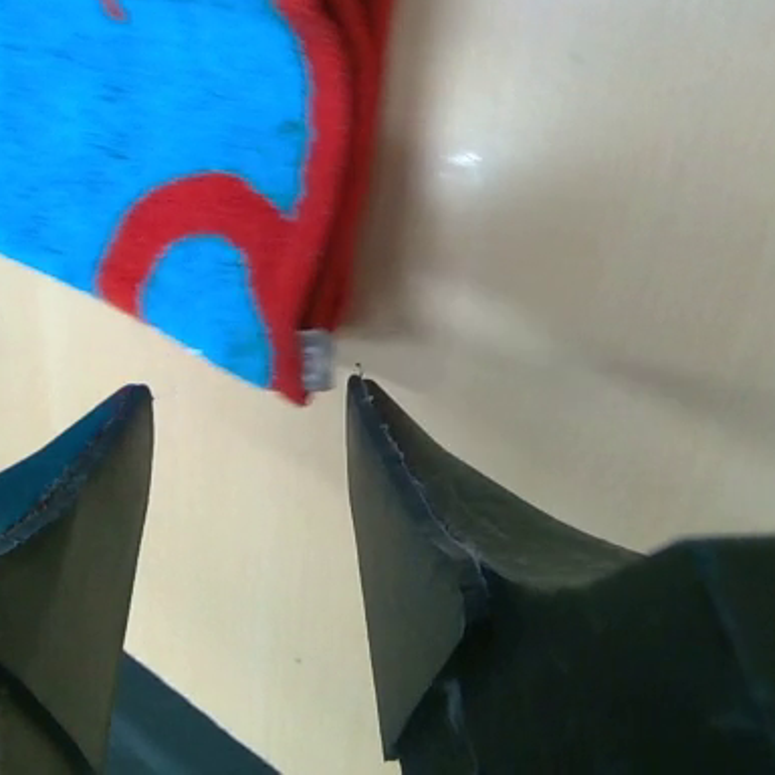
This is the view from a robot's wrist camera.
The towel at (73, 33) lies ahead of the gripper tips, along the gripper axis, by 9.3 cm.
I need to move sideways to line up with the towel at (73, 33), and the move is 4.4 cm to the left.
